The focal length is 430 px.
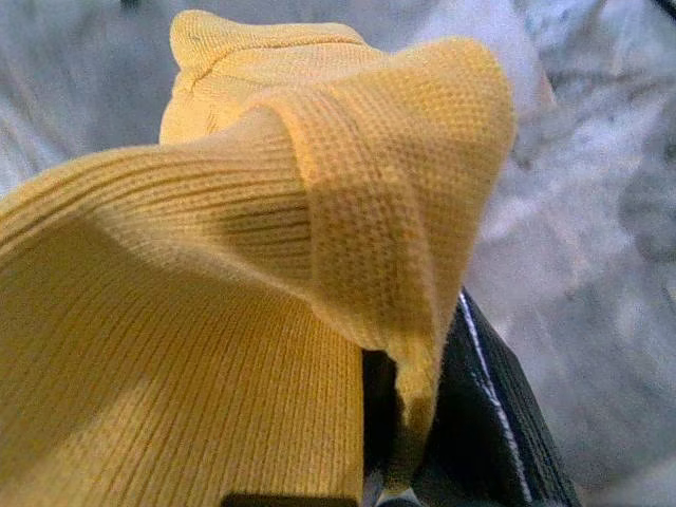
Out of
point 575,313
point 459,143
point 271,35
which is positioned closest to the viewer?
point 459,143

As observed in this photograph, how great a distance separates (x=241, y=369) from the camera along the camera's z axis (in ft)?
0.21

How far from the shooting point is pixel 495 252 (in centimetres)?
67.7

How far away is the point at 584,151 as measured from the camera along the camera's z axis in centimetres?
69.4

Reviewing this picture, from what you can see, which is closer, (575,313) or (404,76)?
(404,76)

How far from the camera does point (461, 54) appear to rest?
6.2 cm

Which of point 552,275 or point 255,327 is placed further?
point 552,275

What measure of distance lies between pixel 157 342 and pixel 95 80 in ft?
2.58

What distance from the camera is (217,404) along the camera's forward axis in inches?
2.44

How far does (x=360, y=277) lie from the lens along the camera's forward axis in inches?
2.25

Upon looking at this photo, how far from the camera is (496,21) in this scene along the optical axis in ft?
2.51

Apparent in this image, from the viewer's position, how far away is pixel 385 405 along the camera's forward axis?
62 millimetres

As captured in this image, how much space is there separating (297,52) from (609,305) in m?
0.72

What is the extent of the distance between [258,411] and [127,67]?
794mm

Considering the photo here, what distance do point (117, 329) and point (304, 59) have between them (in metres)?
0.08

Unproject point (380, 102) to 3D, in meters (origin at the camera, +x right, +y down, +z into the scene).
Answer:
(0.006, -0.020, 0.059)

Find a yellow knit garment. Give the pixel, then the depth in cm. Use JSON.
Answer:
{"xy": [211, 318], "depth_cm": 6.7}

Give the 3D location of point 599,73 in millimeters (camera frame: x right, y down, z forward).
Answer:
(448, -300, 726)
